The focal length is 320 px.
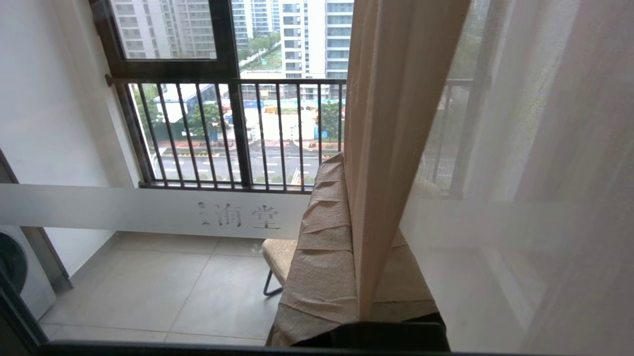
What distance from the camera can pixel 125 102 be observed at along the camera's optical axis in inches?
75.57

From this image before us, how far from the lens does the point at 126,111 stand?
76.70 inches

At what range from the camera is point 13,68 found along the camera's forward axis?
56.09 inches

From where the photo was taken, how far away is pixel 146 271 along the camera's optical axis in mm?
1812

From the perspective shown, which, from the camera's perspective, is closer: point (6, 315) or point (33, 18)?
point (6, 315)

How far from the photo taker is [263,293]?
1642 millimetres

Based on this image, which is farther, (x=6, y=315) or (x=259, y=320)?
(x=259, y=320)

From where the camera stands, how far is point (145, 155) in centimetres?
209.3

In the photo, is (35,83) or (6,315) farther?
(35,83)

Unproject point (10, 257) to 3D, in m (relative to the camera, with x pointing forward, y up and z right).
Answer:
(1.413, -0.324, -1.402)

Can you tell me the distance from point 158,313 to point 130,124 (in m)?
1.174

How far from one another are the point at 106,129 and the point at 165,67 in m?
0.550

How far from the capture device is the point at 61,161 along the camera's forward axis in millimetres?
1674

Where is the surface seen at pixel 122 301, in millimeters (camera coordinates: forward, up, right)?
(1657, -614, -1052)

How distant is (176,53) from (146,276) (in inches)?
49.83

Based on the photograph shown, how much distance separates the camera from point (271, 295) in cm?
164.3

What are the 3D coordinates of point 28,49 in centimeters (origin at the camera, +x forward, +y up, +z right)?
(148.2, 64.9, -139.7)

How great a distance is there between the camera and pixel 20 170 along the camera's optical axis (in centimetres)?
147.1

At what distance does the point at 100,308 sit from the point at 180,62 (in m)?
1.381

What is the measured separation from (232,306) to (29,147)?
1257 millimetres

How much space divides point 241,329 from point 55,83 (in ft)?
5.180
